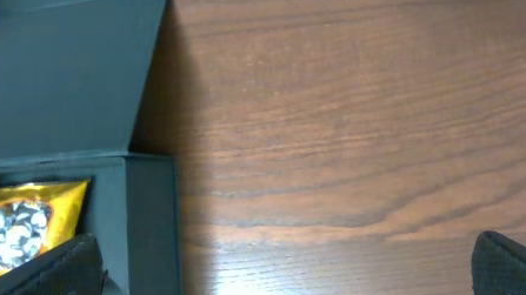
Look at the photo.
<question>Trimming the picture strip by strip from its top, does the yellow packet located at (30, 212) survive longer than the lid?
[A] yes [B] no</question>
<answer>A</answer>
<question>Splitting the photo down the middle, which half would be wrong to throw away if the lid is needed, left or right?
[A] left [B] right</question>
<answer>A</answer>
<question>With y pointing up, when moving the mouse from the lid to the yellow packet located at (30, 212), is the vertical offset negative or positive?
[A] positive [B] negative</question>
<answer>B</answer>
<question>Which gripper side, right or left, should face the lid for a sideways push, as the camera sees it?
[A] left [B] right</question>
<answer>A</answer>
